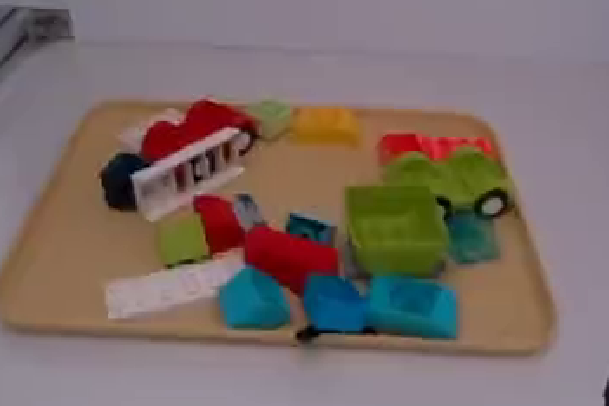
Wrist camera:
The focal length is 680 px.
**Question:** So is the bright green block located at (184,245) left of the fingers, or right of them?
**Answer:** left

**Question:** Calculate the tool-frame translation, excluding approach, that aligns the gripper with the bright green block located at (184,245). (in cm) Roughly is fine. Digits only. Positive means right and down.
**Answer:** [-7, 21]

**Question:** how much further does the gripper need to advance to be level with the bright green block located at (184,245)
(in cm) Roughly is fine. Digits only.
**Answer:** 33

